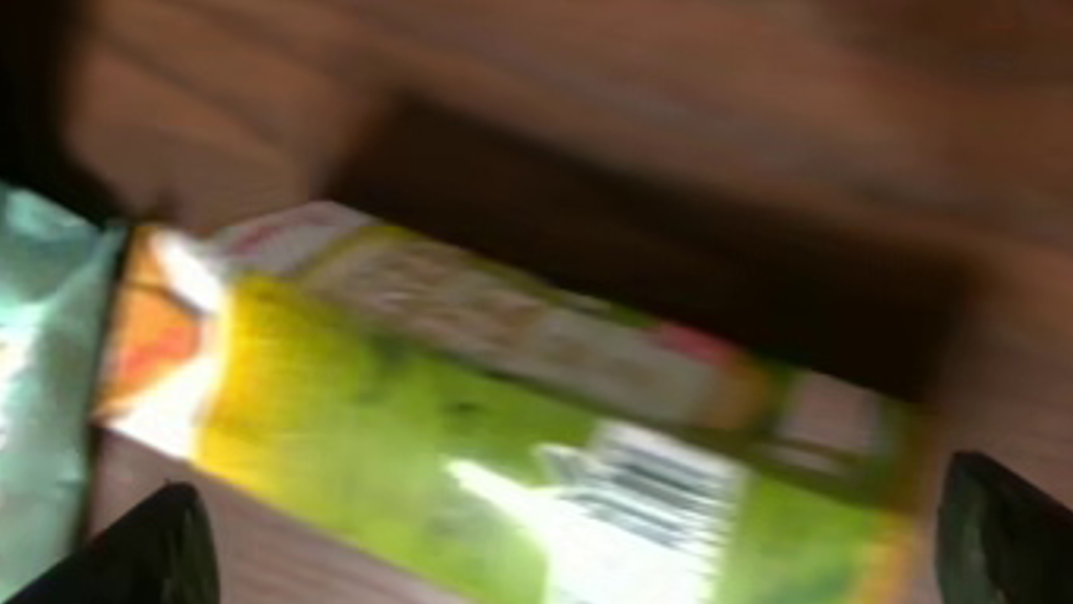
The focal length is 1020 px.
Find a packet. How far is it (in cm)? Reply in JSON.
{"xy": [612, 473], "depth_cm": 14.7}
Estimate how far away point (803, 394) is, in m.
0.172
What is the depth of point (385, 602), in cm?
22.6
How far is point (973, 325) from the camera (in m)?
0.179
